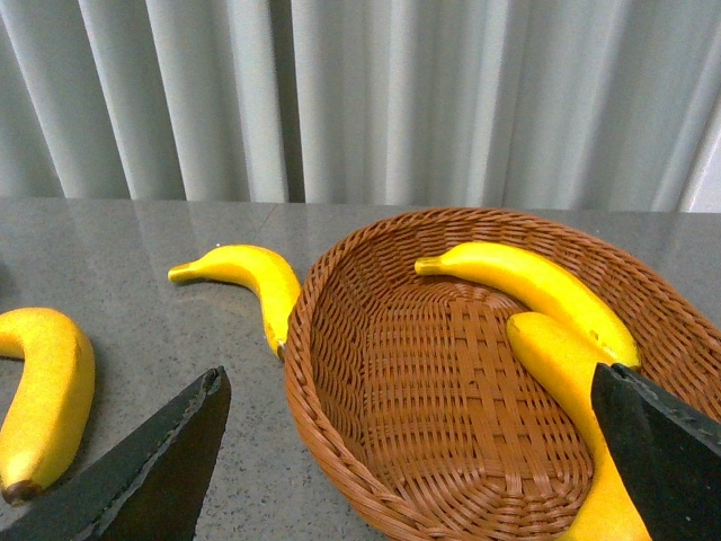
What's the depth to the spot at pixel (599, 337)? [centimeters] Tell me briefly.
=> About 30.4 cm.
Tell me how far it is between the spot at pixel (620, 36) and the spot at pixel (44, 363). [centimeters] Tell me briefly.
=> 65.6 cm
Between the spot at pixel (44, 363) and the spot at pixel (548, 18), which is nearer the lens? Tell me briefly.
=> It looks like the spot at pixel (44, 363) is nearer.
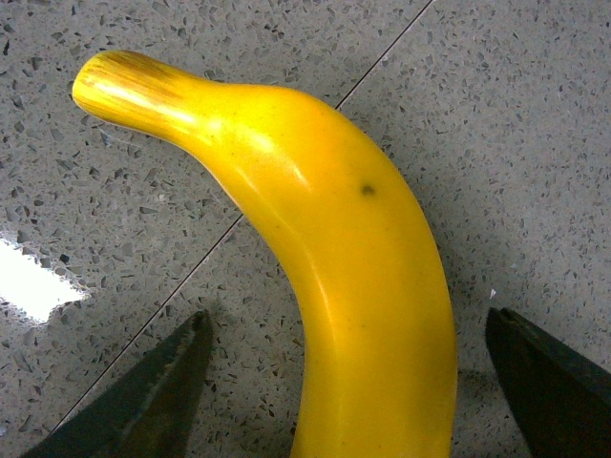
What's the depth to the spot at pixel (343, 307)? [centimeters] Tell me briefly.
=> About 8.7 cm.
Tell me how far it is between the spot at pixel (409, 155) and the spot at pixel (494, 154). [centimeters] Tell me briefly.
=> 3.9 cm
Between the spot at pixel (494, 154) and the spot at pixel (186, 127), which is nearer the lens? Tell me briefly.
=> It looks like the spot at pixel (186, 127) is nearer.
